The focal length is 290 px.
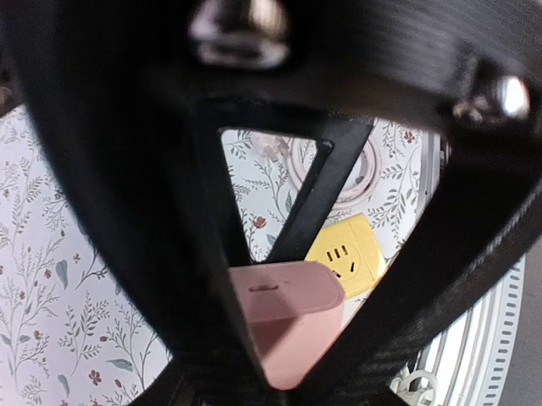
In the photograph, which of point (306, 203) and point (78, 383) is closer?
point (306, 203)

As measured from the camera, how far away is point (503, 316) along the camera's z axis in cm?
23.8

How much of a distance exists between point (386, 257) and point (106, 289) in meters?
0.288

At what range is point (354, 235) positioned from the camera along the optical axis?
0.214 metres

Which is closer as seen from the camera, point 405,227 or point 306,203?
point 306,203

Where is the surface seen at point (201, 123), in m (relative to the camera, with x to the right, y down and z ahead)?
(-0.021, -0.024, 0.088)

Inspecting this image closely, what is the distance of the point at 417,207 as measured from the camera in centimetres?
28.3

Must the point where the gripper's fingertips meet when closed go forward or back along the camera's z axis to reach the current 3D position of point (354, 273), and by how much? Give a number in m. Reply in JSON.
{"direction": "forward", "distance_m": 0.113}

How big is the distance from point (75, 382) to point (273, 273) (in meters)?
0.312

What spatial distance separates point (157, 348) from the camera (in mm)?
240

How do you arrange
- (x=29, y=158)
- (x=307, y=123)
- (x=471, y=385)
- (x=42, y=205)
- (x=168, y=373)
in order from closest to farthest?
(x=168, y=373) < (x=307, y=123) < (x=471, y=385) < (x=42, y=205) < (x=29, y=158)

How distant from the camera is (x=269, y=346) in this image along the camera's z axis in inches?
2.47

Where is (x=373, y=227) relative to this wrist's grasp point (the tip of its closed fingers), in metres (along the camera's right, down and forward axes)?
(0.104, -0.023, 0.184)

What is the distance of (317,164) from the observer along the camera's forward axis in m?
0.099

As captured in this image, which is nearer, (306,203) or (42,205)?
(306,203)

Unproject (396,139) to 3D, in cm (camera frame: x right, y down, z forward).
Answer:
(14.8, -6.8, 30.8)

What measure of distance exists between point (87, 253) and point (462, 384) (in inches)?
17.08

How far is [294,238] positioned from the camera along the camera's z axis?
0.099 meters

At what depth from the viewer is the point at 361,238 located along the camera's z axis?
21.3cm

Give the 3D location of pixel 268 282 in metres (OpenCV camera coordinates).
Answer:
(0.000, 0.023, 0.077)

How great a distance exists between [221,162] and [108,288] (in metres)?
0.248

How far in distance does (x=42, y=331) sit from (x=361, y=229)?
1.177 ft

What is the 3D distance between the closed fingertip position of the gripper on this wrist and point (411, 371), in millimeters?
236

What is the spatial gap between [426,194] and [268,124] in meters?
0.264

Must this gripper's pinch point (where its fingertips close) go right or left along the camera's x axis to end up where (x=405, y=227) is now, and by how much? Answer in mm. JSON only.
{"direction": "right", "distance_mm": 141}

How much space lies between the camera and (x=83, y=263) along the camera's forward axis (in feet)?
0.871

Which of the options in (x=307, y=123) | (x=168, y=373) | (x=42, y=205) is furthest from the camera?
(x=42, y=205)
